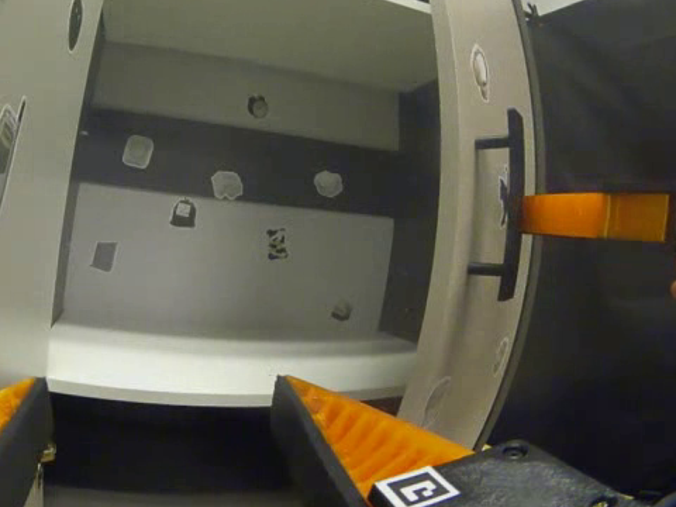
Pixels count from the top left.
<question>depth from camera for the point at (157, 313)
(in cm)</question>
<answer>around 58.5 centimetres</answer>
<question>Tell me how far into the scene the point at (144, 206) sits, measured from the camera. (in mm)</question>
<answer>around 556 millimetres</answer>
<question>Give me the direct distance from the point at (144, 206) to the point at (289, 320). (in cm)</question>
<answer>around 29.1 centimetres</answer>
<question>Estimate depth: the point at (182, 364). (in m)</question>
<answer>around 0.439 metres</answer>
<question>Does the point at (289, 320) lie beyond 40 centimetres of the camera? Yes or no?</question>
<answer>yes</answer>
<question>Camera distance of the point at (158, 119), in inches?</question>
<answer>around 21.6 inches</answer>
